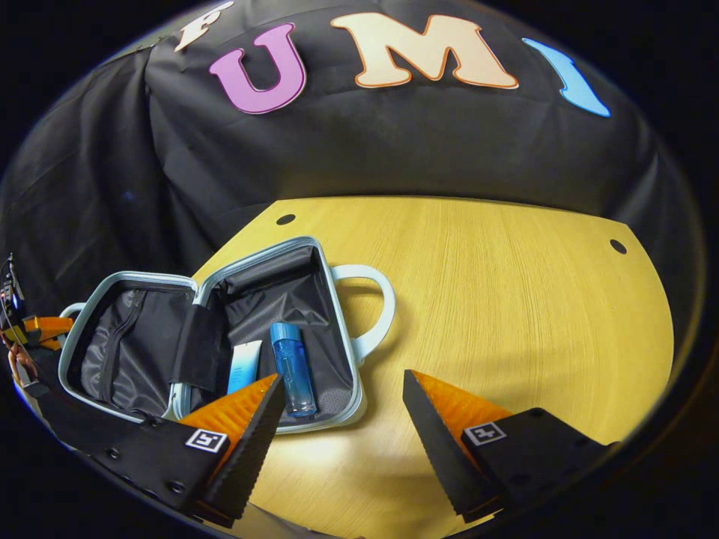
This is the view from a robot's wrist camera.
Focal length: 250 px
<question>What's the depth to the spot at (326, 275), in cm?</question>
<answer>31 centimetres</answer>
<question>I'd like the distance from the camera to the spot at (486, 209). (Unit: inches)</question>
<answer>20 inches</answer>
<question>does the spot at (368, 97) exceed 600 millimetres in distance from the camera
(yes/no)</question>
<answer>no</answer>
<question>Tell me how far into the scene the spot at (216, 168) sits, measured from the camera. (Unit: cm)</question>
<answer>66 centimetres</answer>
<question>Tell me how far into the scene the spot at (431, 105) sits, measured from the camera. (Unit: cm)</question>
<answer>39 centimetres</answer>
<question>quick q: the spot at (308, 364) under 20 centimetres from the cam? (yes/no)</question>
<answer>no</answer>
